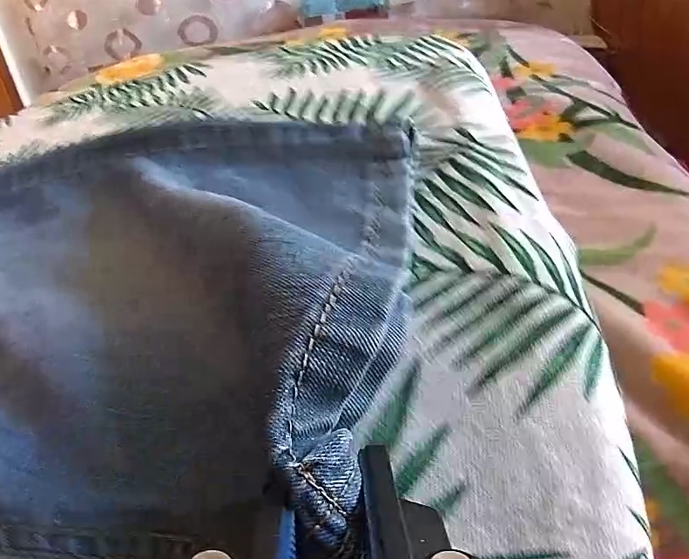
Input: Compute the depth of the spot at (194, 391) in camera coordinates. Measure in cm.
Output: 14.2
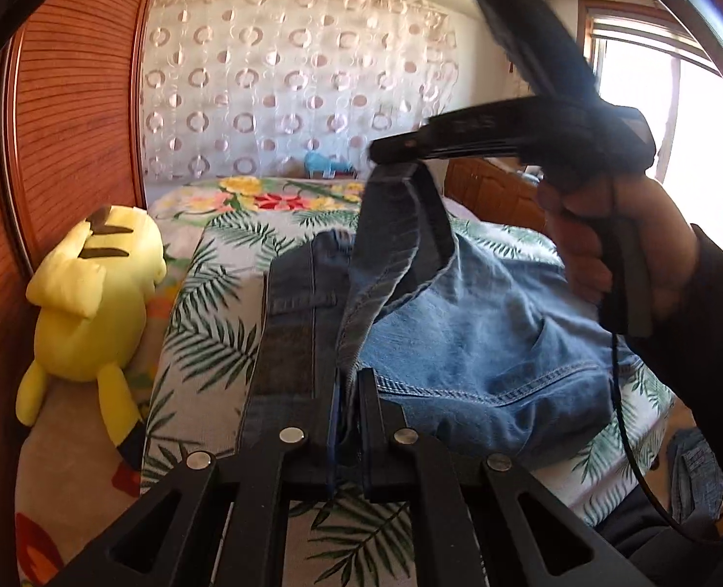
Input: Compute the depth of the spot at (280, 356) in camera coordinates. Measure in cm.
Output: 19.6
